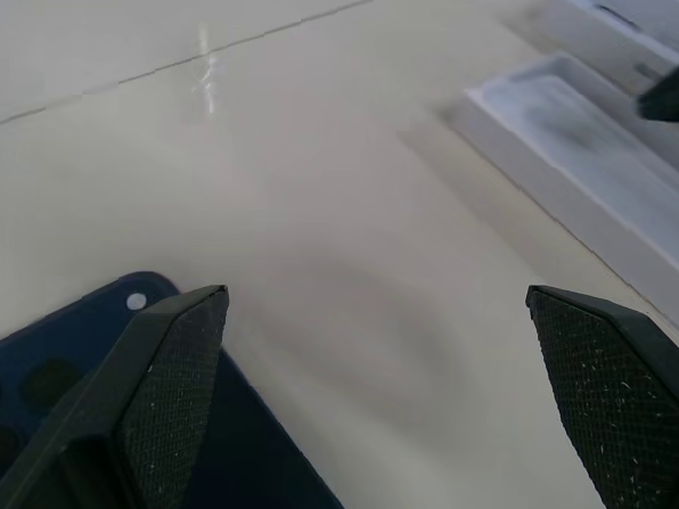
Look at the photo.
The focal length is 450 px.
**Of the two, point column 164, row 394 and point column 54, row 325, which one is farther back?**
point column 54, row 325

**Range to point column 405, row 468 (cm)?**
about 13.2 centimetres

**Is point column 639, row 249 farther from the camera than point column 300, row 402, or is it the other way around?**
point column 639, row 249

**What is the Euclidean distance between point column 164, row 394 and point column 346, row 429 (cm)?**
about 8.1 centimetres

